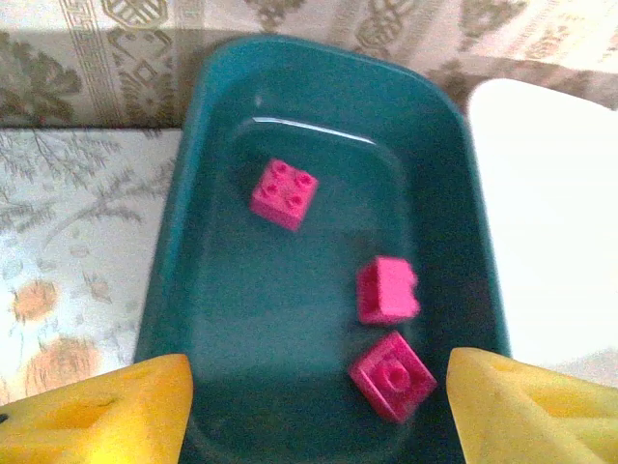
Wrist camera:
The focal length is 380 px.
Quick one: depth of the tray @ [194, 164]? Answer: 18.9 centimeters
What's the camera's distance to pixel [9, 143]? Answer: 22.0 centimeters
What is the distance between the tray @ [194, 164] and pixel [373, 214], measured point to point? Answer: 12.9 centimeters
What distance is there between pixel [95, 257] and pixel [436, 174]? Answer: 21.5 centimeters
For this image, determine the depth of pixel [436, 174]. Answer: 25.0 centimeters
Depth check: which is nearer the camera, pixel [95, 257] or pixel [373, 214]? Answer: Pixel [95, 257]
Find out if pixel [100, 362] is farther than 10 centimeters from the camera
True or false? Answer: True
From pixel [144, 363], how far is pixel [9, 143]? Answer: 21.2 centimeters
